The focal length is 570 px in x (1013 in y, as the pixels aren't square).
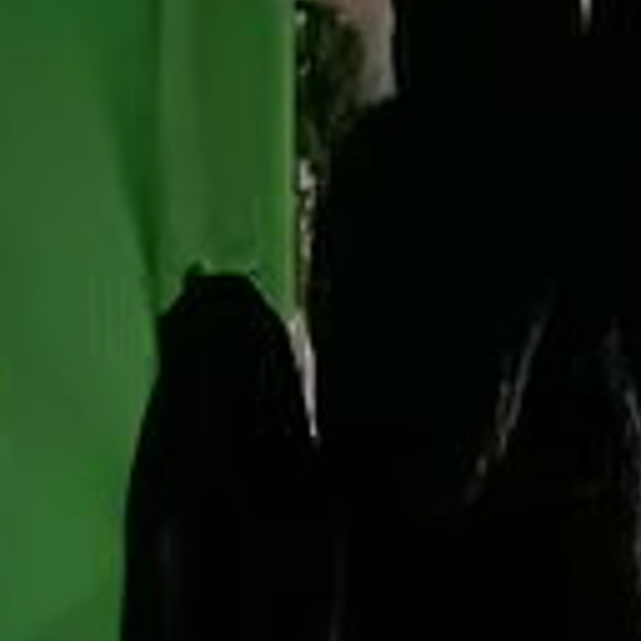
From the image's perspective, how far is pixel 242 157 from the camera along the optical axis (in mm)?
1364

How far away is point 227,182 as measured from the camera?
4.391 ft

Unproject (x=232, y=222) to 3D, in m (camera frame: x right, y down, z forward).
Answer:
(-0.192, -0.125, 1.352)

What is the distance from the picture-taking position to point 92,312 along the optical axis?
3.733 feet

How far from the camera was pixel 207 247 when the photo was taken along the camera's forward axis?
1.31m

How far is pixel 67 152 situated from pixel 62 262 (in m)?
0.11

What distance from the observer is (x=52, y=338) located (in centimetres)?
108.9

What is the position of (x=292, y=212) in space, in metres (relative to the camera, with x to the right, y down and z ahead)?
(-0.062, -0.152, 1.467)

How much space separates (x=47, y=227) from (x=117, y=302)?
0.15 metres

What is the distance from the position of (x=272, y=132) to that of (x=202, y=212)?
8.67 inches

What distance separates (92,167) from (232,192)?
0.31m

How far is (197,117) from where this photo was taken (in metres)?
1.28

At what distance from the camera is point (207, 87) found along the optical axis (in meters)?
1.30

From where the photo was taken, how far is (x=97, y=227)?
44.83 inches

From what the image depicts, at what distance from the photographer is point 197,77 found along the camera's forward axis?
1.28 meters

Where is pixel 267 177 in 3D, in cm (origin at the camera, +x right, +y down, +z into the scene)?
(-11.9, -19.2, 140.8)
